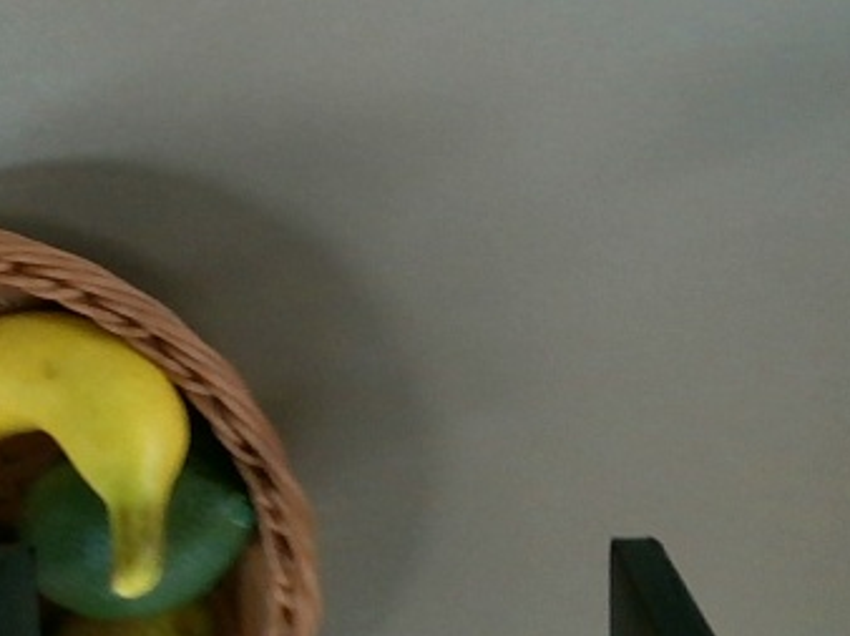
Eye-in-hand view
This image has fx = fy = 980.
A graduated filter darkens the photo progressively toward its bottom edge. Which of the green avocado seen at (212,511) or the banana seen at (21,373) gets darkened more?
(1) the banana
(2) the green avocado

(2) the green avocado

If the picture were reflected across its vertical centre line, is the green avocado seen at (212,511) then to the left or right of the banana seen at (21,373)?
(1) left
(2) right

(1) left

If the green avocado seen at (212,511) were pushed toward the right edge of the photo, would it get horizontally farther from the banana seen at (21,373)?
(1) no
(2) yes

(2) yes

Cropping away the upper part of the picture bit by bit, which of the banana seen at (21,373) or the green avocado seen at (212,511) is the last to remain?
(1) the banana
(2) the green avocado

(2) the green avocado

